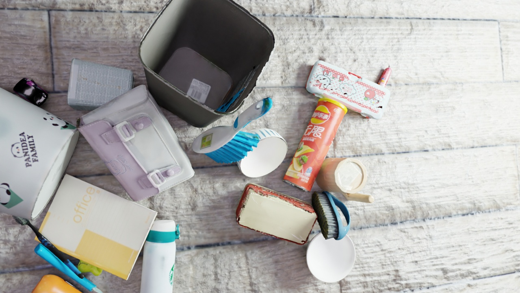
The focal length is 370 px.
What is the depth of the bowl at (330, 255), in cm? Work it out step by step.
Opposite edges: (321, 233), (322, 281)
Real span ~ 11.0 cm
Apparent span = sqrt((322 - 321)**2 + (281 - 233)**2) = 48 px
Depth = focal length * real span / apparent span = 370 * 11.0 / 48 = 84.8 cm
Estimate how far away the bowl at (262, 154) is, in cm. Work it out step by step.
Opposite edges: (272, 129), (251, 177)
Real span ~ 11.5 cm
Apparent span = sqrt((272 - 251)**2 + (177 - 129)**2) = 52 px
Depth = focal length * real span / apparent span = 370 * 11.5 / 52 = 81.8 cm
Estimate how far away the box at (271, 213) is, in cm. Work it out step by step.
Opposite edges: (239, 202), (312, 228)
Real span ~ 17.2 cm
Apparent span = sqrt((312 - 239)**2 + (228 - 202)**2) = 77 px
Depth = focal length * real span / apparent span = 370 * 17.2 / 77 = 82.6 cm
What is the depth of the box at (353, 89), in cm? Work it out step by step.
Opposite edges: (309, 74), (386, 106)
Real span ~ 19.9 cm
Apparent span = sqrt((386 - 309)**2 + (106 - 74)**2) = 83 px
Depth = focal length * real span / apparent span = 370 * 19.9 / 83 = 88.7 cm
